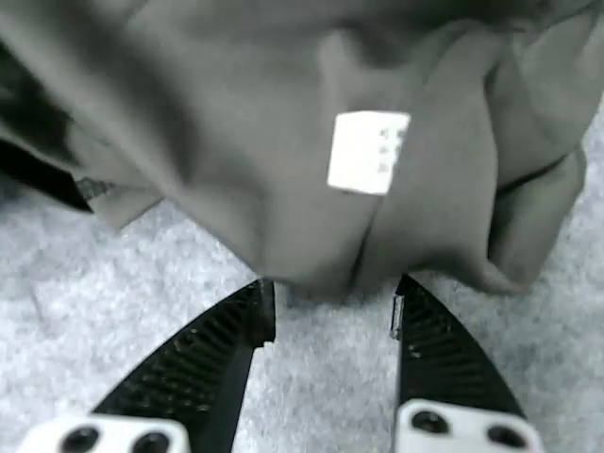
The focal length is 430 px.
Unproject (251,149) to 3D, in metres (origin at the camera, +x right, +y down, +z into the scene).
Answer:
(-0.010, -0.017, 0.105)

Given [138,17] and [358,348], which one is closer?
[138,17]

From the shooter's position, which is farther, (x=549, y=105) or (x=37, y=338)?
(x=37, y=338)

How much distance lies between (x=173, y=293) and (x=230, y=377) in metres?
0.046

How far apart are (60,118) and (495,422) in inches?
4.36

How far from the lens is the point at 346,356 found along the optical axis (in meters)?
0.135

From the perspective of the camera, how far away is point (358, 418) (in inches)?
5.36

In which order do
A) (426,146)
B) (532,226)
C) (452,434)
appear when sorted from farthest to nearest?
1. (532,226)
2. (426,146)
3. (452,434)

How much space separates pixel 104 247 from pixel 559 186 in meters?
0.131

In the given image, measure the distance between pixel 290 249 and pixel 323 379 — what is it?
4.8 centimetres

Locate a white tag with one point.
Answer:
(368, 152)

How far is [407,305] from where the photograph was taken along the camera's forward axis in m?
0.114

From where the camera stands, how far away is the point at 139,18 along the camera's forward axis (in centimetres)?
9.0

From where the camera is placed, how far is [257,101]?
101 millimetres

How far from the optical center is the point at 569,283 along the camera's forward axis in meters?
0.134

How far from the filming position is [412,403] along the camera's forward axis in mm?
78

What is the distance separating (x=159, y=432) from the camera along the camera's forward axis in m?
0.072

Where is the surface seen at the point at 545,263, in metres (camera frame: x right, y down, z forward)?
(0.079, 0.013, 0.134)
